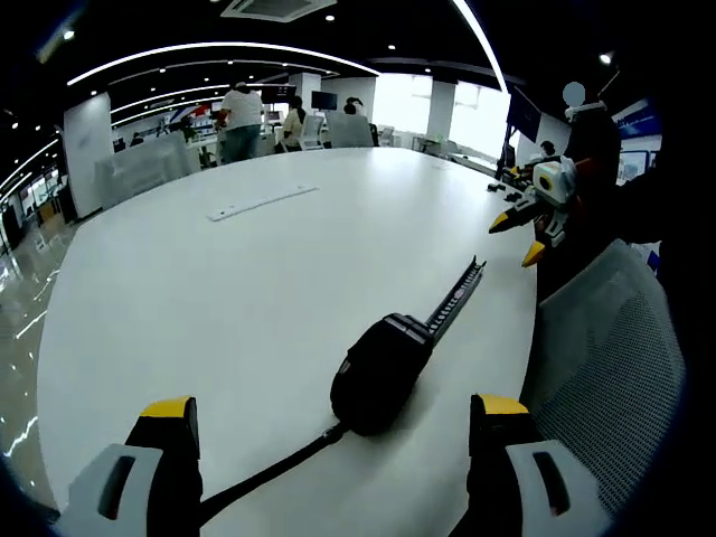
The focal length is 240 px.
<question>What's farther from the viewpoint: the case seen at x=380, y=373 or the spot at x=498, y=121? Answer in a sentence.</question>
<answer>The spot at x=498, y=121 sits farther back.</answer>
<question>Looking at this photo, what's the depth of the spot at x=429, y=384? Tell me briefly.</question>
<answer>Roughly 20.4 cm.</answer>
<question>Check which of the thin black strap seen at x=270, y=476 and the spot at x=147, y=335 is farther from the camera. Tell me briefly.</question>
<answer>Probably the spot at x=147, y=335.</answer>
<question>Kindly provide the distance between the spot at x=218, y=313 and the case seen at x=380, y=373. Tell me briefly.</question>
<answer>20.7 cm or so.</answer>
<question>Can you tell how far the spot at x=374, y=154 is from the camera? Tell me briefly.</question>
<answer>Close to 127.3 cm.</answer>
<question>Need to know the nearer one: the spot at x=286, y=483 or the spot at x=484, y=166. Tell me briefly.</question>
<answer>Going with the spot at x=286, y=483.</answer>
